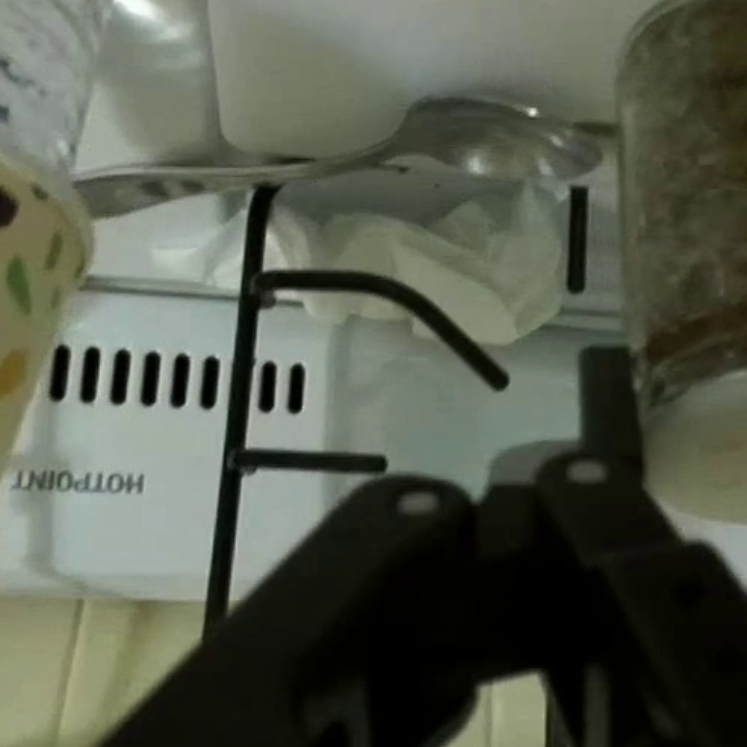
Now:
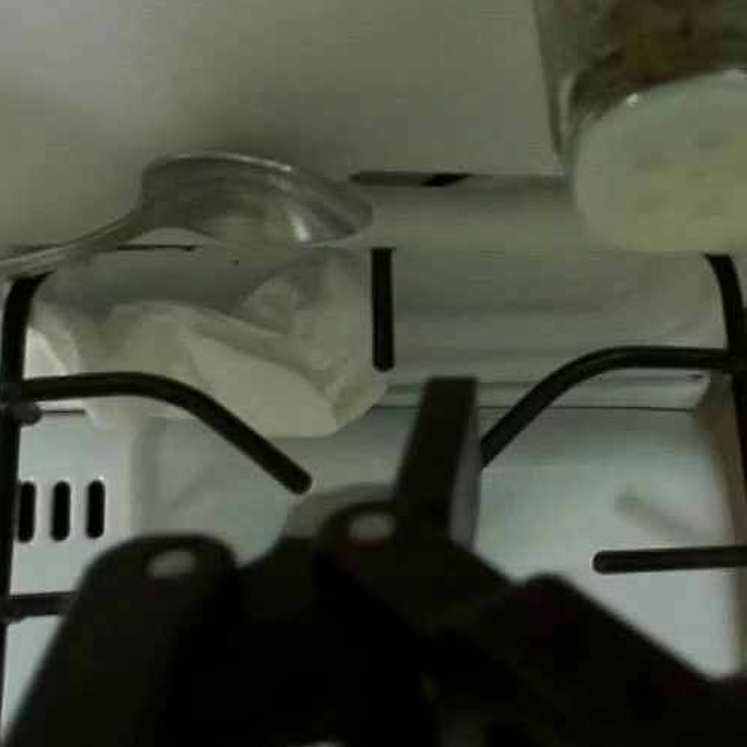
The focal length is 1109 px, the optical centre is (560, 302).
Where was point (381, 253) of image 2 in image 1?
[579, 191]
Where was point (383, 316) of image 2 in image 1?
[577, 246]
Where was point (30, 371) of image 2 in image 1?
[267, 263]
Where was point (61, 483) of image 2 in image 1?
[269, 363]
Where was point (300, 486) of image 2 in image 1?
[498, 386]
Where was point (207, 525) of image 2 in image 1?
[388, 412]
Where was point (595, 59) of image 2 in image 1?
moved
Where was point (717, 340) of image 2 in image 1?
out of view
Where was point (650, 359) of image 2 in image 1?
out of view
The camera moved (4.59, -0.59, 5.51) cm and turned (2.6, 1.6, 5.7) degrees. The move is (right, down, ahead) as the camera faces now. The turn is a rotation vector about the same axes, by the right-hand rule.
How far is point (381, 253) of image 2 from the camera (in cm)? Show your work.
Same point in image 1: (579, 191)
Lens distortion: small
With the camera's turn undone = (579, 191) rotated by (-2.6, -1.6, -5.7) degrees = (539, 242)
Disparity in x = 539 - 381 = 158 px
Pixels from centre = 539 - 560 = -21 px
Depth = (focal length · move right - pixels from centre · move ahead) / disparity = (1109 · 4.59 - (-21) · 5.51) / 158 = (5090.31 - (-115.71)) / 158 = 5206.02 / 158 = 32.9 cm
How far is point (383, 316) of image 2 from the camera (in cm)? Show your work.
Same point in image 1: (577, 246)
Lens distortion: small
With the camera's turn undone = (577, 246) rotated by (-2.6, -1.6, -5.7) degrees = (543, 296)
Disparity in x = 543 - 383 = 160 px
Pixels from centre = 543 - 560 = -17 px
Depth = (focal length · move right - pixels from centre · move ahead) / disparity = (1109 · 4.59 - (-17) · 5.51) / 160 = (5090.31 - (-93.67)) / 160 = 5183.98 / 160 = 32.4 cm
